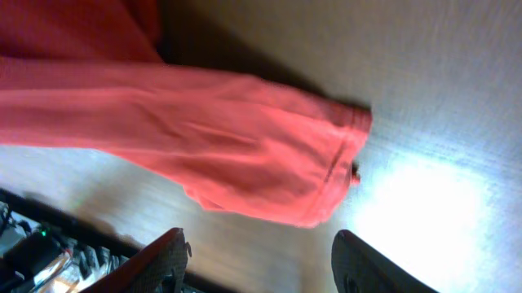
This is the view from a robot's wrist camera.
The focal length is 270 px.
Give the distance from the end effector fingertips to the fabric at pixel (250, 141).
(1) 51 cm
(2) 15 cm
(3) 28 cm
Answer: 2
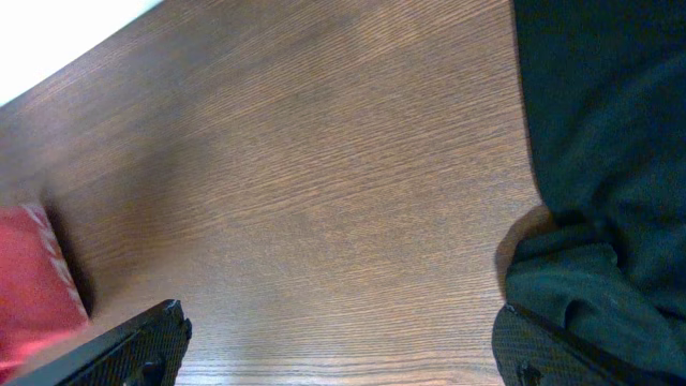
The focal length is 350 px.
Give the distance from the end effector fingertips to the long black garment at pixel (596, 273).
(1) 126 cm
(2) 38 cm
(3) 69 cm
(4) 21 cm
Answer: 4
